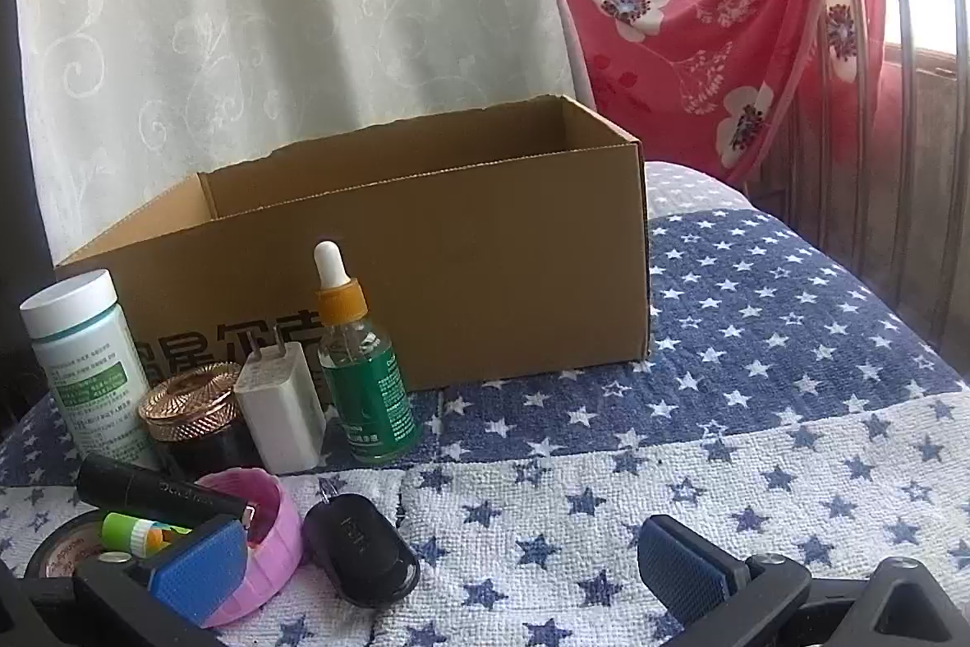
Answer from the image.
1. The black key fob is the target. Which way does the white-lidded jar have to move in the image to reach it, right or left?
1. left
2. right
2. right
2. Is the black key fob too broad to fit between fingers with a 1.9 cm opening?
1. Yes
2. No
1. Yes
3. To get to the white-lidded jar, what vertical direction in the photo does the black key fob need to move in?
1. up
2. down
1. up
